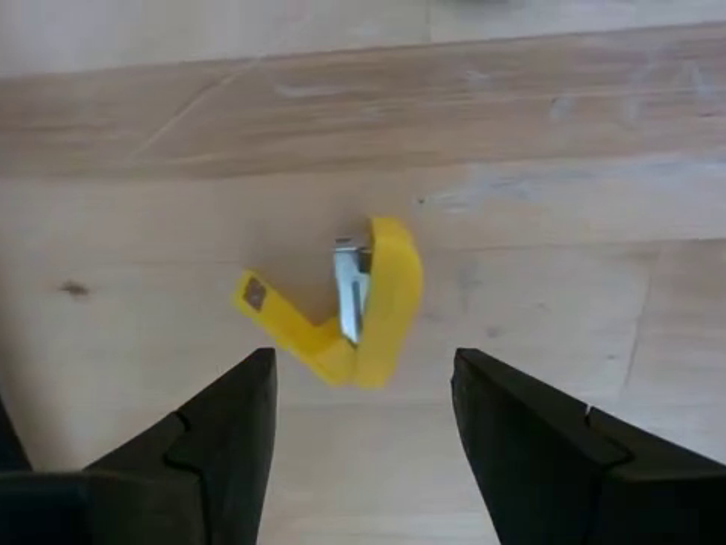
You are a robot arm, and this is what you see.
Q: how far do I still have to push forward to be even with the yellow claw-shaped staple remover at <356, 309>
A: Approximately 0.8 cm
Q: In the wrist camera, up or down from the end effector centerline, how far is the yellow claw-shaped staple remover at <356, 309>?
A: Up: 1.0 cm
